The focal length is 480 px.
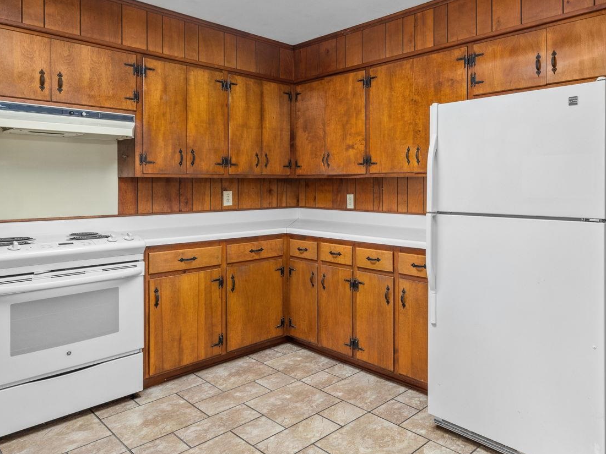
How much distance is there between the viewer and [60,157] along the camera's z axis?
3.36m

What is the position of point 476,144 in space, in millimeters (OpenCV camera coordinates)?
(843, -401, 2212)

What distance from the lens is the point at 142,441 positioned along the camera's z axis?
266cm

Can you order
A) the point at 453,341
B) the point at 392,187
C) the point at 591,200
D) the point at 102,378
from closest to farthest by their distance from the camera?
the point at 591,200
the point at 453,341
the point at 102,378
the point at 392,187

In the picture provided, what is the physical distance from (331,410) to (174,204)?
1923 millimetres

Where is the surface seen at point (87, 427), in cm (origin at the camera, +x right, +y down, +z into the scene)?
(-111, 105, 285)

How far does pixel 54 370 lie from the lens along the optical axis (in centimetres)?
286

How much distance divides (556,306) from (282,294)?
2.35m

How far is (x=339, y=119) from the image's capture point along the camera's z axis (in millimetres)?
3731

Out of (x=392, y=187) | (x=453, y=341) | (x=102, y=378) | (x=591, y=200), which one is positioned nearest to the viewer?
(x=591, y=200)

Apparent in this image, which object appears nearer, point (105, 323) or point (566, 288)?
point (566, 288)

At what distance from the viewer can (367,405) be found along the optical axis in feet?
9.44

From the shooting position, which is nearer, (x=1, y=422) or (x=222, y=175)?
(x=1, y=422)

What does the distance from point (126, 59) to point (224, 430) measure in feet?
7.76

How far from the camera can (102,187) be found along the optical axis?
3.51 meters

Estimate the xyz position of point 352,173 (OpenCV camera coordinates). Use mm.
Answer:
(390, -415, 3605)

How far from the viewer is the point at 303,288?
3808mm

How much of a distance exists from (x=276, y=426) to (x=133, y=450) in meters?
0.69

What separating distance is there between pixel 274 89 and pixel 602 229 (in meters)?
2.93

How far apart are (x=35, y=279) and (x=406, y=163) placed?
7.33 feet

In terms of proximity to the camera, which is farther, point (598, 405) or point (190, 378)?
point (190, 378)

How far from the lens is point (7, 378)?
2722mm

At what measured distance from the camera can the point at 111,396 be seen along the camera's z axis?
306 centimetres
